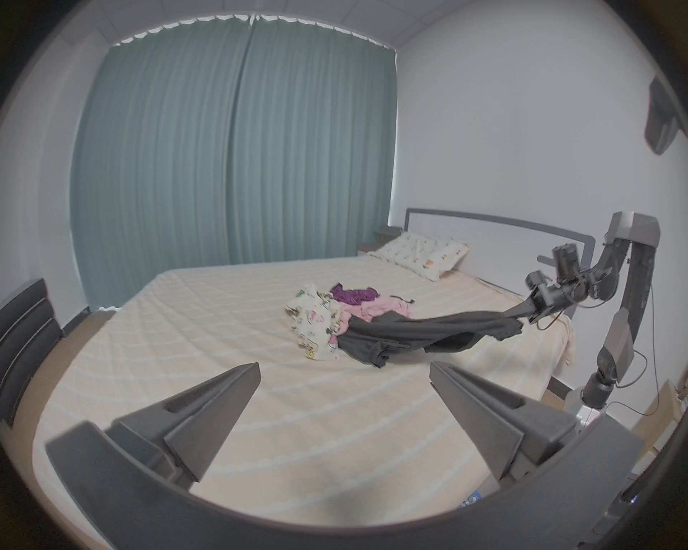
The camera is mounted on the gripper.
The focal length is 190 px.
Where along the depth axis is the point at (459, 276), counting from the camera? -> 118 cm
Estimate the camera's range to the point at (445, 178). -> 125 cm
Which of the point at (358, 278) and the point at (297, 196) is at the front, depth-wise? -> the point at (358, 278)
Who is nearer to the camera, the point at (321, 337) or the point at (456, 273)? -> the point at (321, 337)
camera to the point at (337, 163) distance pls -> 157 cm
